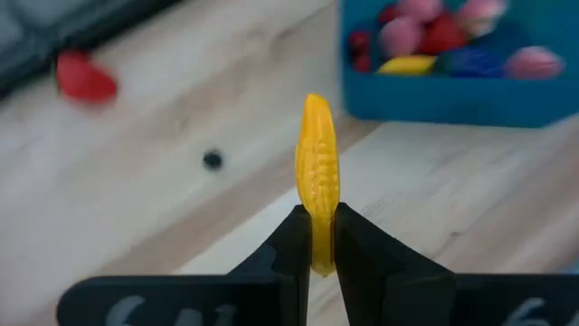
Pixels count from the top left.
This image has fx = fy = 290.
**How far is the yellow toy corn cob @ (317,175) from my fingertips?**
My estimate: 1.8 centimeters.

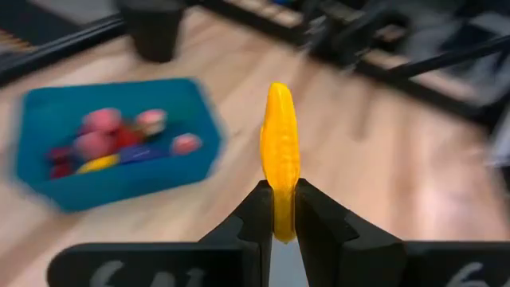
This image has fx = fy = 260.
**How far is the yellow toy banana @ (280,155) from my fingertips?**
My estimate: 1.8 centimeters.

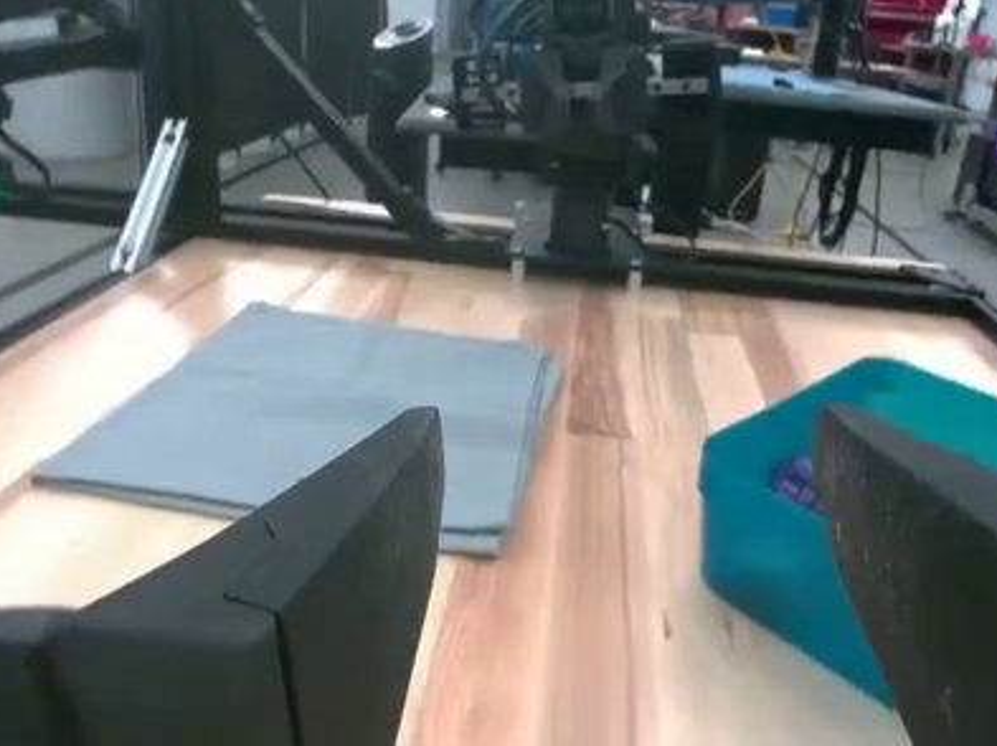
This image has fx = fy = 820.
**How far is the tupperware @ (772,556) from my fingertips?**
My estimate: 25.8 centimeters.

